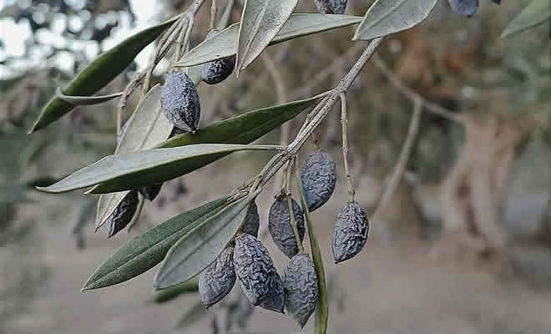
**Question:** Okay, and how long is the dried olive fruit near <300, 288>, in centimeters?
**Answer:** Somewhere around 1.8 cm.

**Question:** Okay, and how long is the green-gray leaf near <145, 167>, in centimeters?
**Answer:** Somewhere around 5.7 cm.

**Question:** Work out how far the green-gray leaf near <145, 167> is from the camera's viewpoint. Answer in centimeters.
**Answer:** Roughly 20.4 cm.

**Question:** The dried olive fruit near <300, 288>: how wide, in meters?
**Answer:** I'd put it at 0.008 m.

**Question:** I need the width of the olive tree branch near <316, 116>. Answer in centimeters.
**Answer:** That'd be about 0.3 cm.

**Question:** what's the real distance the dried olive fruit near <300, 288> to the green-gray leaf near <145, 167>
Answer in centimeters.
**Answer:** That's roughly 5.1 cm.

